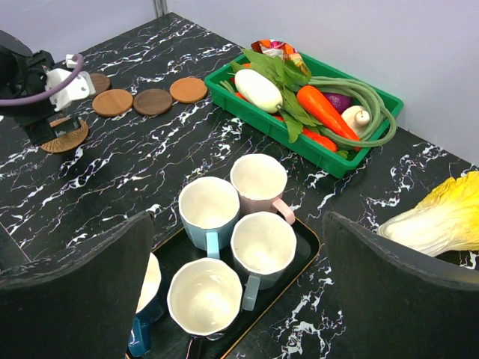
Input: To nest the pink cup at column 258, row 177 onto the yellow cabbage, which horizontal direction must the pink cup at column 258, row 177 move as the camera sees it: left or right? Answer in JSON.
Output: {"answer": "right"}
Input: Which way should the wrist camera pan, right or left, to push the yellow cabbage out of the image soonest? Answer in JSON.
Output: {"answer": "left"}
